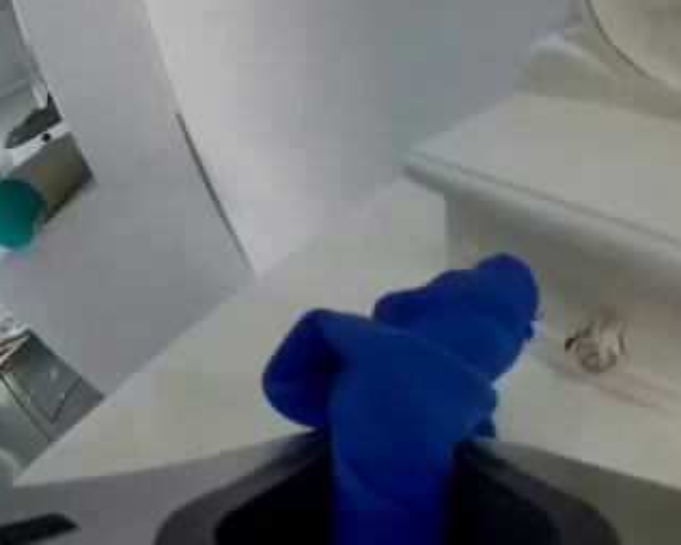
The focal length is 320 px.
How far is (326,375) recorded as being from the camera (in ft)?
0.32

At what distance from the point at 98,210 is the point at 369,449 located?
2.931 feet

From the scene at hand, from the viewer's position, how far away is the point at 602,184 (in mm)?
82

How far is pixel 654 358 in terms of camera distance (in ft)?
0.29

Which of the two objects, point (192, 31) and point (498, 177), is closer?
point (498, 177)

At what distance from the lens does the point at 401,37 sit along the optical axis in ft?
0.83

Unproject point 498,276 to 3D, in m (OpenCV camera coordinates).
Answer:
(0.048, 0.001, 0.091)

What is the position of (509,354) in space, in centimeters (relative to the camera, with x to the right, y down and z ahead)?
(5.2, 2.6, 9.0)

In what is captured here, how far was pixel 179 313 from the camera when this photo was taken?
3.163 feet

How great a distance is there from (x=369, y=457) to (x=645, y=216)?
0.328 feet

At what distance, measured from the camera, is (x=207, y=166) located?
0.84m

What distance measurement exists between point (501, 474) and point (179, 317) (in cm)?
105.0

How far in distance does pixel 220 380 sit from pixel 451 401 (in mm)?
145

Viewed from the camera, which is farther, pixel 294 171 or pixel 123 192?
pixel 123 192

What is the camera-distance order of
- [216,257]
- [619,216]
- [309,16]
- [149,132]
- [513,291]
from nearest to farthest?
[619,216], [513,291], [309,16], [149,132], [216,257]

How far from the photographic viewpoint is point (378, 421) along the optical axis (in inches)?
3.02

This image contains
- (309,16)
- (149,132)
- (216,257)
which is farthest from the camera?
(216,257)

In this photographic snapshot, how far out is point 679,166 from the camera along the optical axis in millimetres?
84

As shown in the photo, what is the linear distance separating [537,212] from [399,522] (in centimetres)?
9.7

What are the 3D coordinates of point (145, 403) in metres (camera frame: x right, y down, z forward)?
(-0.121, 0.078, 0.181)

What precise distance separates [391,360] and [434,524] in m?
0.05

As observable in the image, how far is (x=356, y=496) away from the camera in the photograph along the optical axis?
0.08 metres

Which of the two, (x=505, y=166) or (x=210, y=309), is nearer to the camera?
(x=505, y=166)
